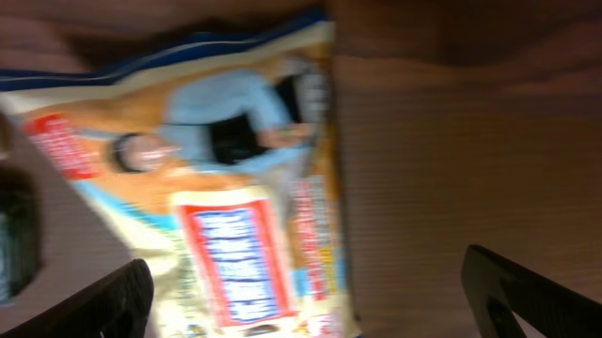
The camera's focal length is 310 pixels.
(1) How far does the camera sit from the bag at column 216, row 178, in millimetres? Number only.
Solution: 131
(2) How far does the camera sit from the spot at pixel column 504, row 255, in millimetres? Number only.
Solution: 214
(3) How far does the camera sit from the spot at pixel column 356, row 289, in millimetres? Number only.
Solution: 218
(4) How far does the camera sit from the spot at pixel column 255, row 53, in millimetres? Number only.
Solution: 126
